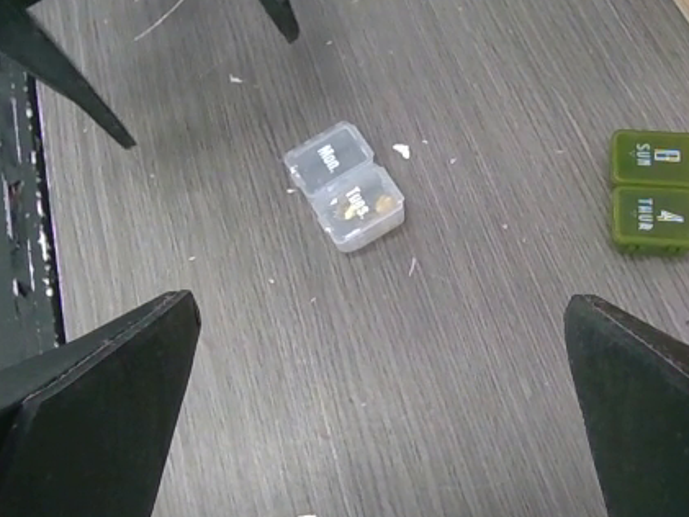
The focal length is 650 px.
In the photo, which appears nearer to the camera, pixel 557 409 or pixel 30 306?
pixel 557 409

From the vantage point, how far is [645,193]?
28.6 cm

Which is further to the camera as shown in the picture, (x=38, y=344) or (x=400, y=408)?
(x=38, y=344)

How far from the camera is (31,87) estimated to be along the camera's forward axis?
385 mm

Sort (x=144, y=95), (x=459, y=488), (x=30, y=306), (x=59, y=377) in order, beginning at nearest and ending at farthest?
(x=59, y=377), (x=459, y=488), (x=30, y=306), (x=144, y=95)

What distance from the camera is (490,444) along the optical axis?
0.936ft

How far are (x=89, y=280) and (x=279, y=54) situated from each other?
0.529 feet

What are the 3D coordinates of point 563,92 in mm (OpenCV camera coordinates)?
(118, -89, 336)

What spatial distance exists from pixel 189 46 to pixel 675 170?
0.275 meters

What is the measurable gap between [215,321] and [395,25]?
0.194 m

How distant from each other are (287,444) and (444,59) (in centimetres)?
21.9

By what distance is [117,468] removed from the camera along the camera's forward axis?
11.5 centimetres

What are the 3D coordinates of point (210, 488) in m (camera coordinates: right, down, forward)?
(-0.060, 0.103, 0.297)

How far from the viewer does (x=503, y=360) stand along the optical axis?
296mm

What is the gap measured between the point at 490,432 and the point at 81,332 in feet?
0.671

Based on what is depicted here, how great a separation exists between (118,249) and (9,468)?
270 millimetres

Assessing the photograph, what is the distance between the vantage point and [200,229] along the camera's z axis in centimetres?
33.9

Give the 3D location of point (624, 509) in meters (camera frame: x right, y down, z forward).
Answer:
(0.050, 0.045, 0.112)

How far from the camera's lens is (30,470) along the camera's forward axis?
8.9 centimetres

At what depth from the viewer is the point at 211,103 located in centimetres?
36.3

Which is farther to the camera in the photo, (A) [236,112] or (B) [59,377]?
(A) [236,112]

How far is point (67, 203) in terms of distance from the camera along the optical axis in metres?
0.355

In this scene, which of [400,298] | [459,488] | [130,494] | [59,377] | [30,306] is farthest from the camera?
[30,306]
